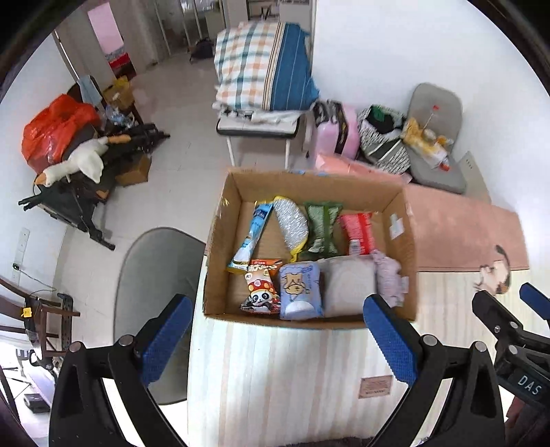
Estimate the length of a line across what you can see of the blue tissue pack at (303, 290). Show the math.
Actual span ≈ 6.8 cm
Edges: (279, 292), (320, 289)
Span in the image = sqrt((320 - 279)^2 + (292 - 289)^2) = 41 px
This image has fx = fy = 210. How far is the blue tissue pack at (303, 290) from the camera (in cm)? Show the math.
Distance = focal length * actual span / span in the image = 210 * 6.8 / 41 = 34.8 cm
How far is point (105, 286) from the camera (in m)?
1.081
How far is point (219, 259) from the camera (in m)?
0.341
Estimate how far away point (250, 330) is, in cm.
35.9
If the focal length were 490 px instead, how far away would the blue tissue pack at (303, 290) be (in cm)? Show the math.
Distance = focal length * actual span / span in the image = 490 * 6.8 / 41 = 81.3 cm
